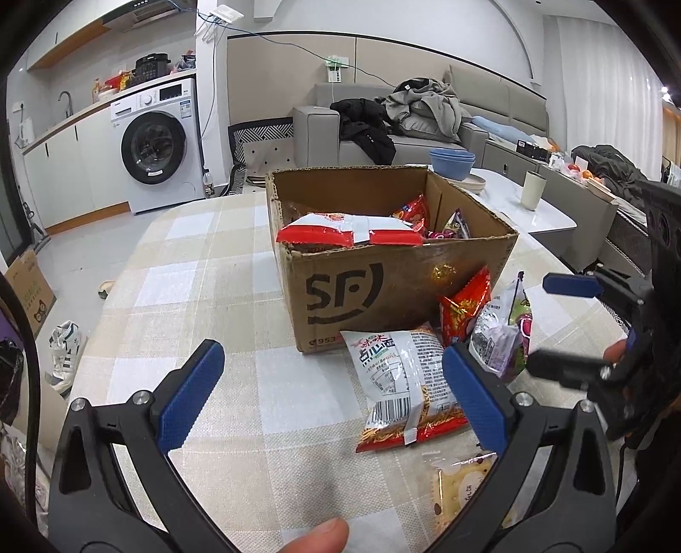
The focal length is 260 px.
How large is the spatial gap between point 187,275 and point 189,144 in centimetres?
187.0

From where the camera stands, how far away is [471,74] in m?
2.052

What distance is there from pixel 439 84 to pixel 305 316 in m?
2.636

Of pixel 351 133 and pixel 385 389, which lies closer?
pixel 385 389

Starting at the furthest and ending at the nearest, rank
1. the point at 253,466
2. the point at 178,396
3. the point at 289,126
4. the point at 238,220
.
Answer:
the point at 289,126 > the point at 238,220 > the point at 253,466 > the point at 178,396

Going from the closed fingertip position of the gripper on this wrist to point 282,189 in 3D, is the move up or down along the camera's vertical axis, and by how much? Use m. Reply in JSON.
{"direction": "up", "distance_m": 0.151}

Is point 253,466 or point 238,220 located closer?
point 253,466

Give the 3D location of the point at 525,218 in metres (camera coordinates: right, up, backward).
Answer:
(0.757, 0.221, -0.825)

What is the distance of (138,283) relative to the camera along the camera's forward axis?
352 millimetres

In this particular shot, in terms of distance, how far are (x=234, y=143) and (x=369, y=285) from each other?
2.518 meters

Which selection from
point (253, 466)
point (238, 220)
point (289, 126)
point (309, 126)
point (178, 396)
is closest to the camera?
point (178, 396)

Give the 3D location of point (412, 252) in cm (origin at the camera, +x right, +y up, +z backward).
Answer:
(6.2, 1.8, -20.3)

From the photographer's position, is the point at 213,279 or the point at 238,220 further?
the point at 238,220

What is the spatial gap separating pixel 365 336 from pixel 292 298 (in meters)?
0.078

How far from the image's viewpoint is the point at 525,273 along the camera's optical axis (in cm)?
38.8

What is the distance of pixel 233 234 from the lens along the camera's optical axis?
1.538 ft

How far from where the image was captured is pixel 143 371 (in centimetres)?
23.2

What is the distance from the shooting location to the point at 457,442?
18.4cm

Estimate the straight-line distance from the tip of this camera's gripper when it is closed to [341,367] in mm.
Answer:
145

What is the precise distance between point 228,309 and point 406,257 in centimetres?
23.9

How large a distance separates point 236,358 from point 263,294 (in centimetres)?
10.7

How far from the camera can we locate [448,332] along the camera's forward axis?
235 millimetres

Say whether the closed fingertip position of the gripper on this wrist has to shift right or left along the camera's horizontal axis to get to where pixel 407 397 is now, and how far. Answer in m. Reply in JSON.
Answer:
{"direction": "right", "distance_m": 0.058}

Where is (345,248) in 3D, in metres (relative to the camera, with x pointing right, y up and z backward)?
(0.007, 0.019, -0.189)

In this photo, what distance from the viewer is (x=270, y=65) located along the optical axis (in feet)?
5.838

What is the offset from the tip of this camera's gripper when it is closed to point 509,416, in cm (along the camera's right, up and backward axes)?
(5.3, -0.8, 7.3)

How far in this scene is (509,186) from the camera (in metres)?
1.178
